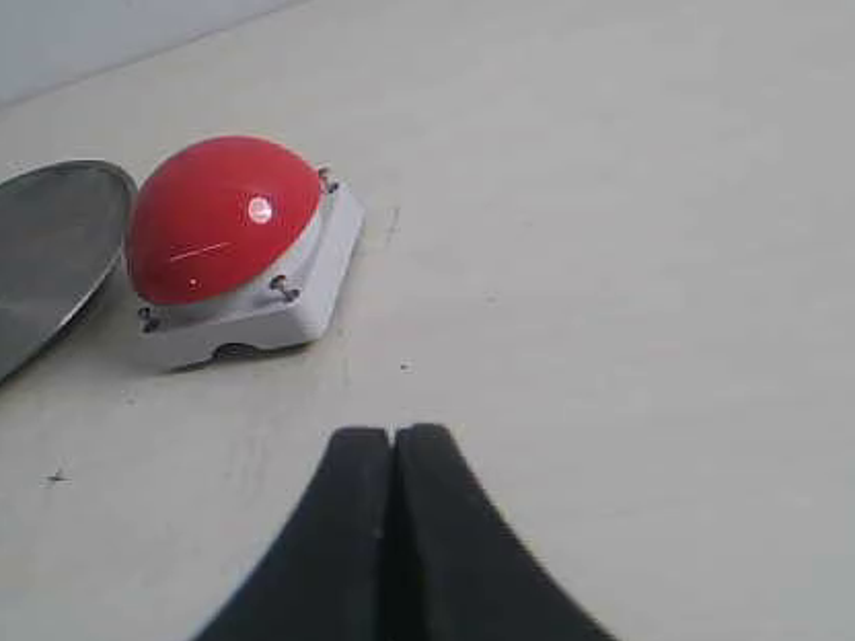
[request] How much left-right adjustment before the fingers are lined up with the button at [227, 222]?
[1] left by 0.060 m
[2] right by 0.060 m
[reply] [1]
[request] If the gripper moves 0.1 m in the direction it points, is it still short of the button at [227, 222], or not?
[1] Yes
[2] No
[reply] [1]
